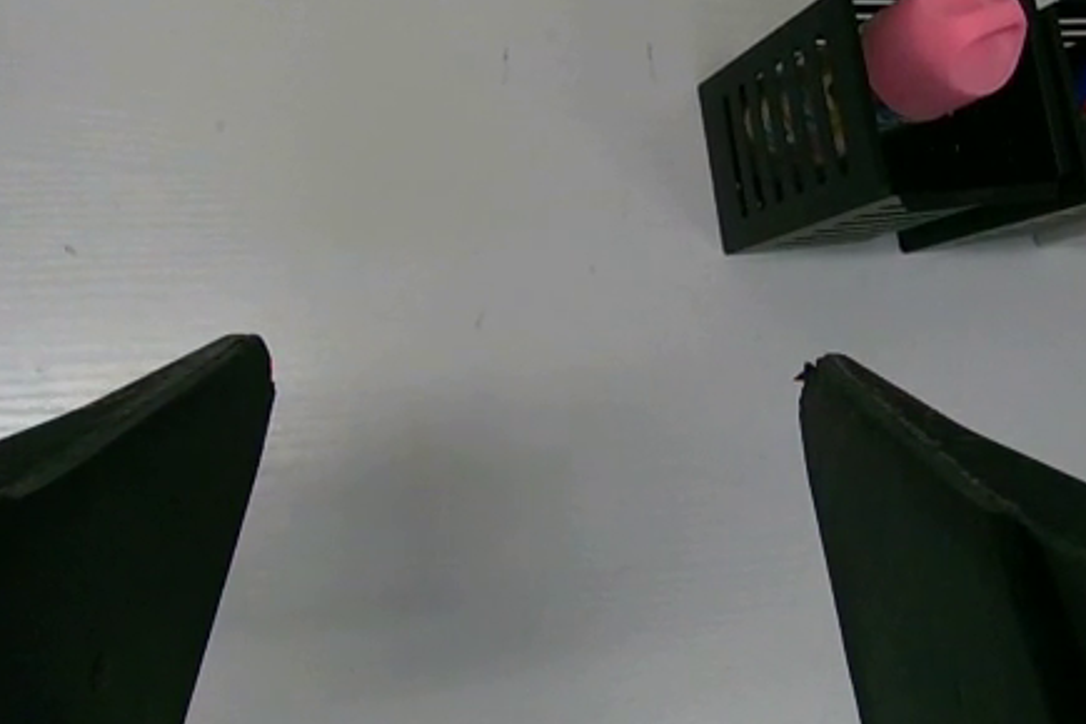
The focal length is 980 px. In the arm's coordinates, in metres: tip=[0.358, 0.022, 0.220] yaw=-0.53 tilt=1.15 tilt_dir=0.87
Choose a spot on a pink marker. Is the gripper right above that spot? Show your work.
Pink marker: pixel (944, 41)
Going straight down, the gripper lands at: (340, 439)
Error right in the image ~ 0.159 m
Error up in the image ~ 0.119 m
Image right, in the arm's axes = (cos(yaw), sin(yaw)) = (cos(-0.53), sin(-0.53)) = (0.863, -0.506)
Image up, in the arm's axes = (-sin(yaw), cos(yaw)) = (0.506, 0.863)
Move = error right * image right + error up * image up = 0.159 * (0.863, -0.506) + 0.119 * (0.506, 0.863) = (0.197, 0.022) m
Target = tip + move = (0.358, 0.022) + (0.197, 0.022) = (0.555, 0.044) m
Length of the move = sqrt(0.197**2 + 0.022**2) = 0.198 m
Lined up (within 0.02 m)? 0.198 >= 0.02, so no
